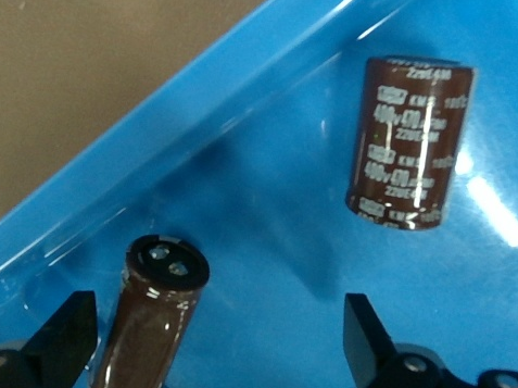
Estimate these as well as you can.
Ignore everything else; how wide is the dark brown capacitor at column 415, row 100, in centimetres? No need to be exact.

around 3 centimetres

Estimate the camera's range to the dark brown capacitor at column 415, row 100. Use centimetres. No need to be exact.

around 11 centimetres

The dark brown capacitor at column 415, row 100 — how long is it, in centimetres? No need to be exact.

around 5 centimetres

